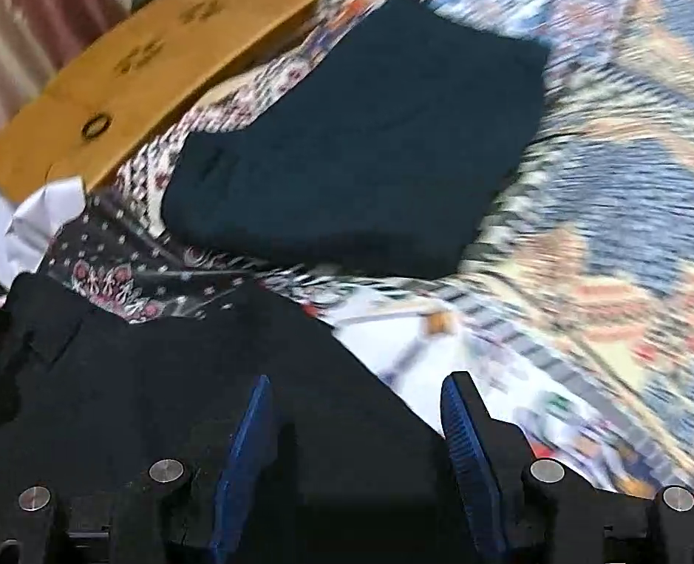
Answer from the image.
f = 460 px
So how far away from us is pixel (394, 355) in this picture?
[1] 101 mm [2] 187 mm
2

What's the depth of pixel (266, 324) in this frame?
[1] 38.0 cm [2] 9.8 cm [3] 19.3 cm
3

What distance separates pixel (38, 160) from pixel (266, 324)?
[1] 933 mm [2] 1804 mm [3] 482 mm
3

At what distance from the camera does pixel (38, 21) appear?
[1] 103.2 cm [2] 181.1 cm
1

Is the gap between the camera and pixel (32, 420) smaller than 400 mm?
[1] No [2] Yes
2

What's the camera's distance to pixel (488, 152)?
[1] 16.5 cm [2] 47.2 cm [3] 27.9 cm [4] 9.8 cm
3

